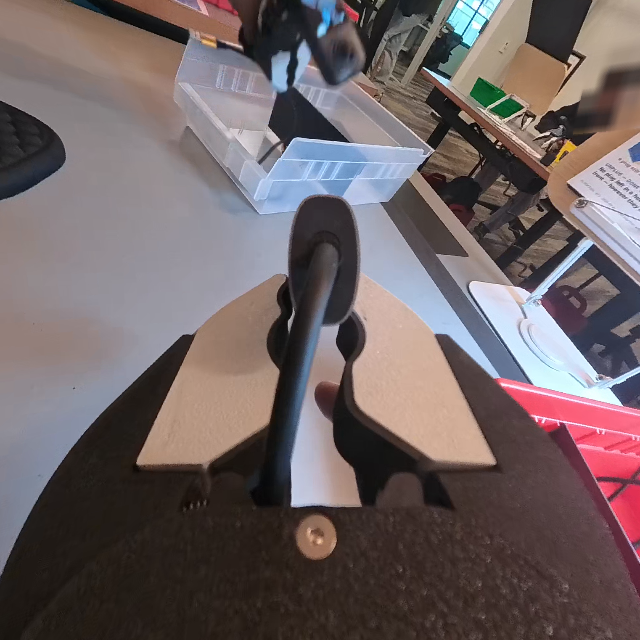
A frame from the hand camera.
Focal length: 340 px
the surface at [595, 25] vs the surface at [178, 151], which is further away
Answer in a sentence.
I'd go with the surface at [595, 25].
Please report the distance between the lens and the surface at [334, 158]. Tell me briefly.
Somewhere near 36.1 centimeters.
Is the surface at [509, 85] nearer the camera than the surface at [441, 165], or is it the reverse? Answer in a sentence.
That's the surface at [509, 85].
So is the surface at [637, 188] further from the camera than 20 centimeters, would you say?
Yes
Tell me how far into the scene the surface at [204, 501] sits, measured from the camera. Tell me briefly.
6.5 centimeters.
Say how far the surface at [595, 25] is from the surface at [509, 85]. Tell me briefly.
Best guess: 336.8 centimeters.
